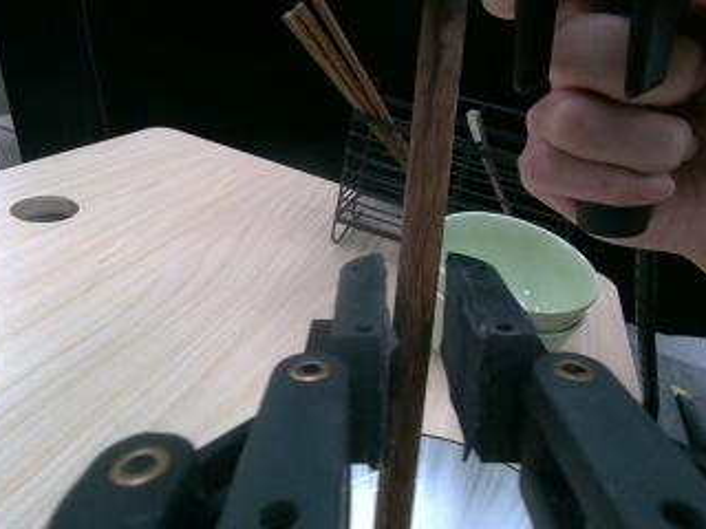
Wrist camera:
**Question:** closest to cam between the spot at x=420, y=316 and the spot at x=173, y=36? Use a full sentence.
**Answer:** In this photo, of the spot at x=420, y=316 and the spot at x=173, y=36, the one closer to the camera is the spot at x=420, y=316.

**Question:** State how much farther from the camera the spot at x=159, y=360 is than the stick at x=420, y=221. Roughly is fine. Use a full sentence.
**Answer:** The range offset of the spot at x=159, y=360 beyond the stick at x=420, y=221 is 21 cm.

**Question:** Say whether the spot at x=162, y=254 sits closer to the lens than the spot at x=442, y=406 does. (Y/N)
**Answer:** N

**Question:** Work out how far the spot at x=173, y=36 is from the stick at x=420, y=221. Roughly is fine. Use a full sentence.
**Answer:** The spot at x=173, y=36 and the stick at x=420, y=221 are 139 cm apart.

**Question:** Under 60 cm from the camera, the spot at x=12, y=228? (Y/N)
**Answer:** Y

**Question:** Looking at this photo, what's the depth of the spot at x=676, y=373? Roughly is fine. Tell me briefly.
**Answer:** The scene depth at the spot at x=676, y=373 is 156 cm.

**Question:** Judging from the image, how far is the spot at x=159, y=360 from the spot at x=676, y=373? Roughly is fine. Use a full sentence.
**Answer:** The 3D distance between the spot at x=159, y=360 and the spot at x=676, y=373 comes to 177 cm.

